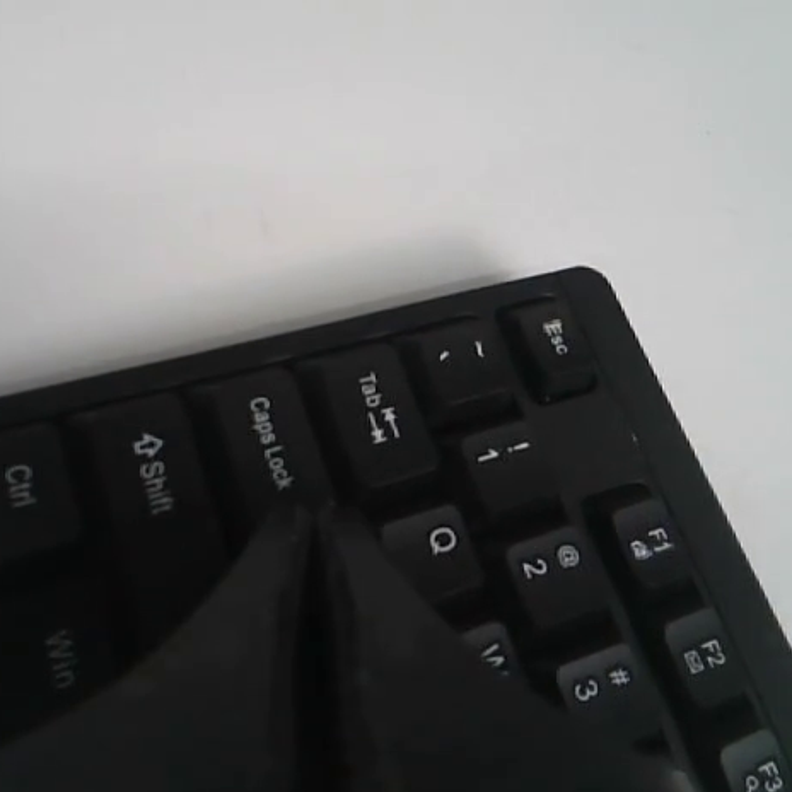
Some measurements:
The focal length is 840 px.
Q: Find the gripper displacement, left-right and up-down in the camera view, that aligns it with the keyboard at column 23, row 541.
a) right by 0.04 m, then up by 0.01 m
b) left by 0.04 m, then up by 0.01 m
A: b)
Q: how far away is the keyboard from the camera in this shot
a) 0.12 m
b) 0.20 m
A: a)
